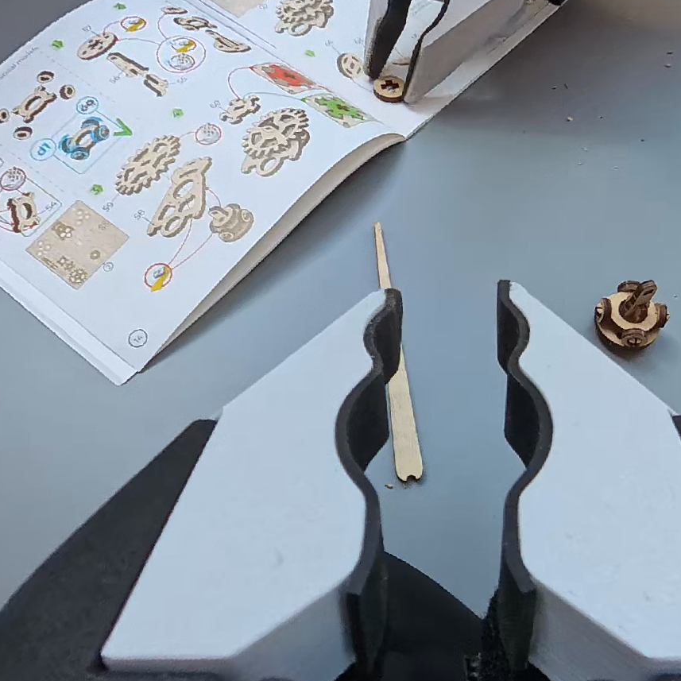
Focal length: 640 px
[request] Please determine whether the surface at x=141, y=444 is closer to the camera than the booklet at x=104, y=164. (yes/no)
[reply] Yes
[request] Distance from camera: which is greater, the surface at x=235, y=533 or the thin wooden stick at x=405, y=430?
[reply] thin wooden stick at x=405, y=430
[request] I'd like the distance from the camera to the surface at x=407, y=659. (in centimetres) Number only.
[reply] 16.3
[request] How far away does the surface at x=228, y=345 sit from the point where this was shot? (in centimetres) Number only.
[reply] 23.5
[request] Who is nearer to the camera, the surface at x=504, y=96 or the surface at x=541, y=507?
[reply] surface at x=541, y=507
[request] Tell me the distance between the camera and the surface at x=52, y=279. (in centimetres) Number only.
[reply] 24.9
